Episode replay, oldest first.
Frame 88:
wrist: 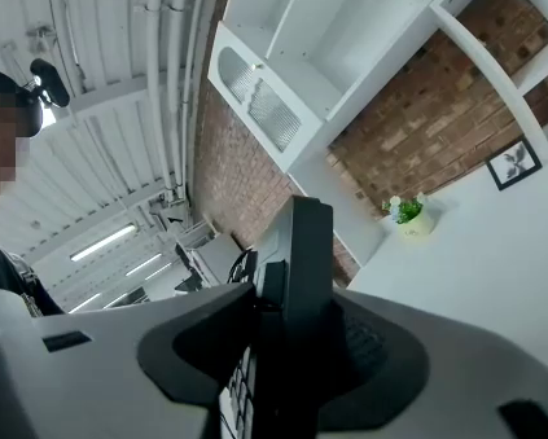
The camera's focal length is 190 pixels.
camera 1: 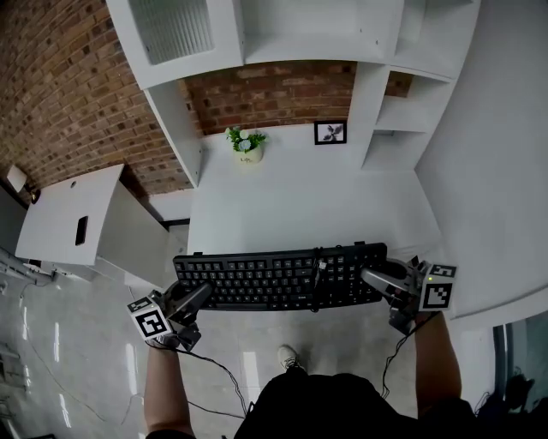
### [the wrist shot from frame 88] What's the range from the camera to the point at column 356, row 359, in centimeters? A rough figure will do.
7 centimetres

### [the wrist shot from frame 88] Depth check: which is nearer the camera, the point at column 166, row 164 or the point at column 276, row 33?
the point at column 276, row 33

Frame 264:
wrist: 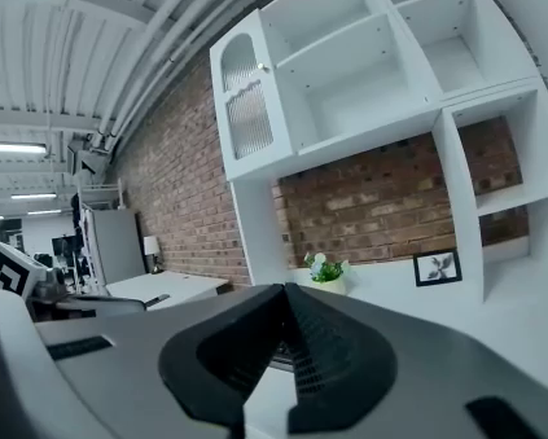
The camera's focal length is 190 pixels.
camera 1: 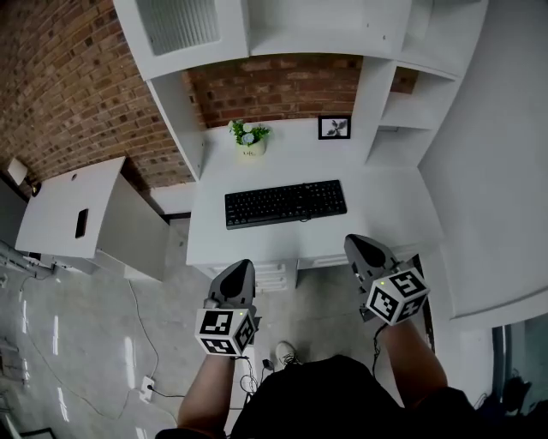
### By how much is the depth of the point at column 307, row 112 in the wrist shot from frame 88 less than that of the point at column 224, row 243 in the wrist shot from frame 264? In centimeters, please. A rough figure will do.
77 centimetres

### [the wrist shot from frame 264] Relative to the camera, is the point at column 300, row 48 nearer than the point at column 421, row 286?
no

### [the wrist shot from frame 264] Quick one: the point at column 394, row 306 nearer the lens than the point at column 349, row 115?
yes

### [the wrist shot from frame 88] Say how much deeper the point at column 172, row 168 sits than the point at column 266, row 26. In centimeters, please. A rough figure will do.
202 centimetres

